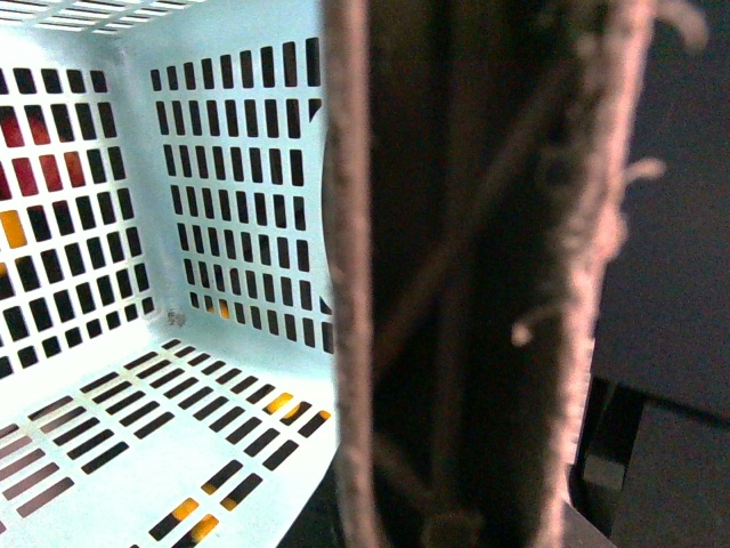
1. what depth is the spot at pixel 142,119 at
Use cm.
Roughly 29.0 cm.
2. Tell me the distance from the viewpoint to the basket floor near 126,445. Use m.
Roughly 0.246 m.
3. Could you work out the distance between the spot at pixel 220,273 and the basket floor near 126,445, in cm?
Roughly 12.4 cm.
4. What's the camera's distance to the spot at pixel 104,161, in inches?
Roughly 11.4 in.
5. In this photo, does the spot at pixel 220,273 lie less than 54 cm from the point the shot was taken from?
Yes.
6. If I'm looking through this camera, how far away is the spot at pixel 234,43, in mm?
Roughly 254 mm.
